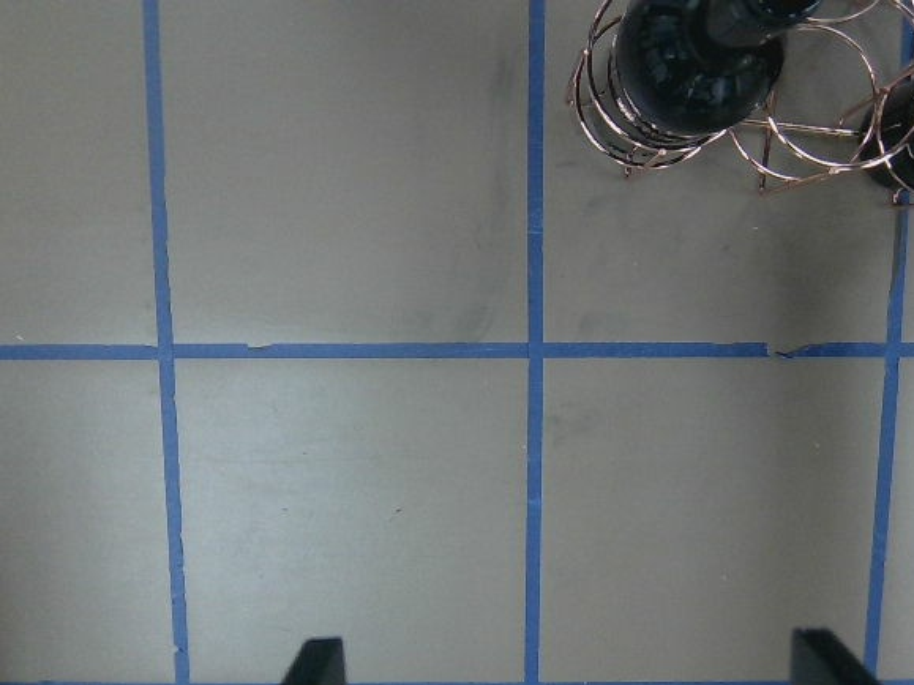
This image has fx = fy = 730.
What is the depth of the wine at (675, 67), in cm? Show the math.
Physical size ~ 6.8 cm
Edges: (616, 67), (782, 67)
Apparent size = 782 - 616 = 166 px
Distance from the camera = focal length * physical size / apparent size = 730 * 6.8 / 166 = 29.9 cm
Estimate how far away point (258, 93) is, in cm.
46.1
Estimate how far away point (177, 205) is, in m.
0.469
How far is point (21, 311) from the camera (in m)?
0.477
